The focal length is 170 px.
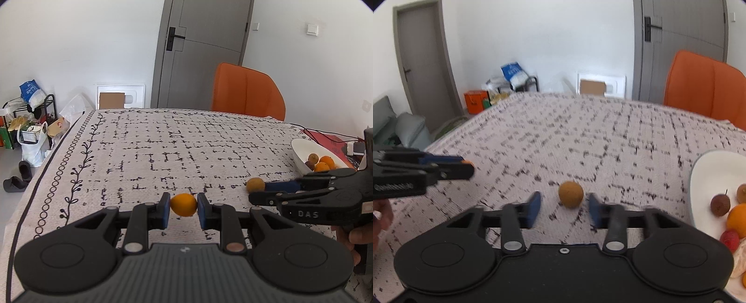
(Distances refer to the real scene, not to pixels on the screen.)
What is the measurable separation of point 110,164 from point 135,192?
0.226 ft

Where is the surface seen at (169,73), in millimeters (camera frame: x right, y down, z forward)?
(-146, -767, 1483)

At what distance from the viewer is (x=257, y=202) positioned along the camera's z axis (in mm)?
196

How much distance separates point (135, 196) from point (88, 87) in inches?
62.48

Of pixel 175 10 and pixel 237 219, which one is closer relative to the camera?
pixel 237 219

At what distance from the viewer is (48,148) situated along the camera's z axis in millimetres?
1172

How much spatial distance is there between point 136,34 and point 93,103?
0.760 m

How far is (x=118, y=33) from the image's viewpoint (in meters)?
1.159

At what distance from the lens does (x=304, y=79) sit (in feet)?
2.905

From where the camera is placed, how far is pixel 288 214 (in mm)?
140

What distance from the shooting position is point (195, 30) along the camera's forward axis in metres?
1.293

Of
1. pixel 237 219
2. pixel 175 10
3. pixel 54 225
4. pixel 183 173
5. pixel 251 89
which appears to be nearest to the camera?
pixel 237 219

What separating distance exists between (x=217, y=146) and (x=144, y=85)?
1396 millimetres

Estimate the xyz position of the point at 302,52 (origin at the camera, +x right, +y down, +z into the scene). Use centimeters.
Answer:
(82.6, -71.8, 84.6)

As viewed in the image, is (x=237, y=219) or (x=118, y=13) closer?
(x=237, y=219)

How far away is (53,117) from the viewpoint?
4.381 ft

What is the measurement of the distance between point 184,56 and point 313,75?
1.120 m

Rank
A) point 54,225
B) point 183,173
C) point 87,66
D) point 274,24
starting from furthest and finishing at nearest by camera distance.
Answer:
1. point 87,66
2. point 274,24
3. point 183,173
4. point 54,225

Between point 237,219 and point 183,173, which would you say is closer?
point 237,219

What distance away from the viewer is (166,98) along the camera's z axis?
161.3 cm

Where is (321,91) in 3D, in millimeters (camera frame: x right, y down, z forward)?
(855, -396, 776)

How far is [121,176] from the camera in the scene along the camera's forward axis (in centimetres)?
22.0

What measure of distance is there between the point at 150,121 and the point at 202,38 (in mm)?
1434
